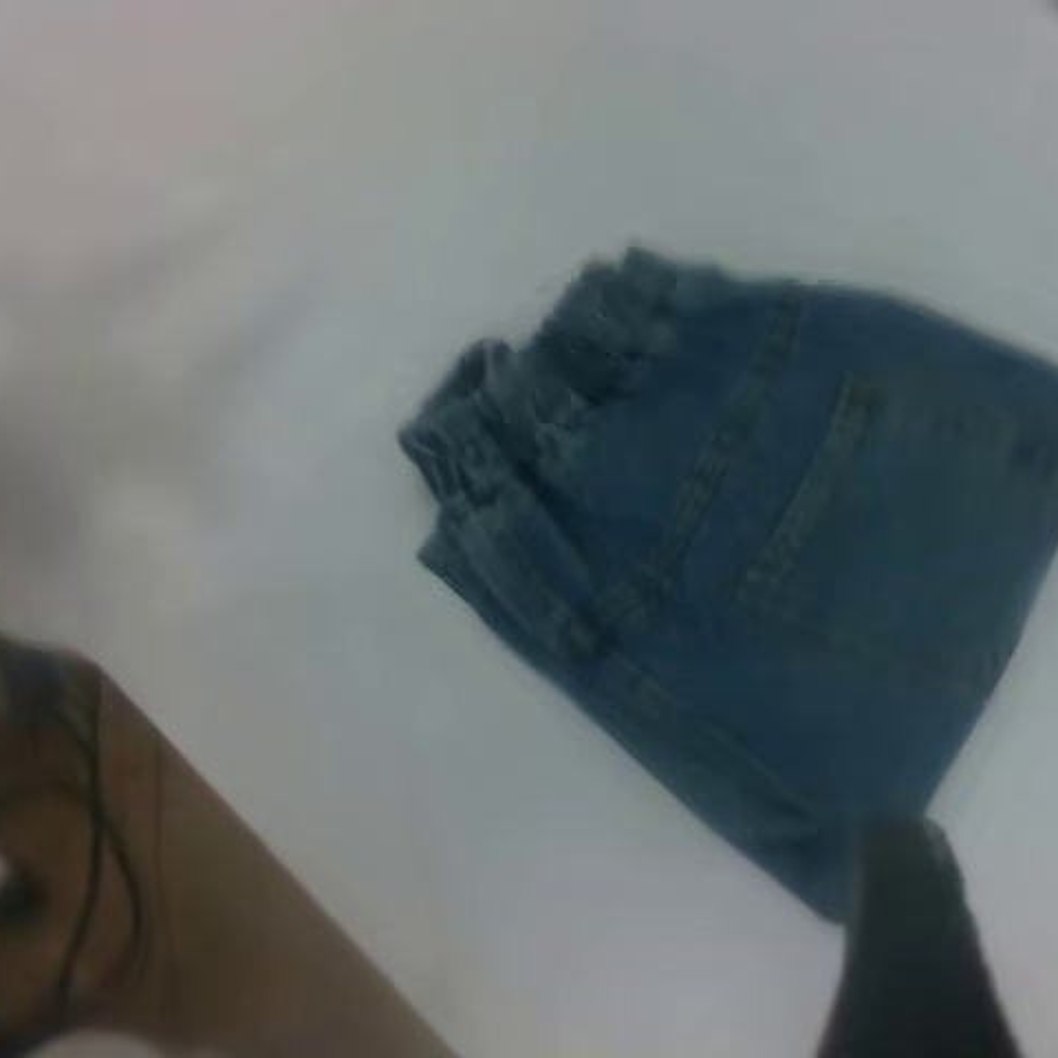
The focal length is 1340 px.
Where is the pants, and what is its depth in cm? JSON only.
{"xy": [787, 574], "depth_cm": 59.0}
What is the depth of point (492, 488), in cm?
59.2
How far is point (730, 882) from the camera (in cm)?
55.3
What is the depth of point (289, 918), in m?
0.554
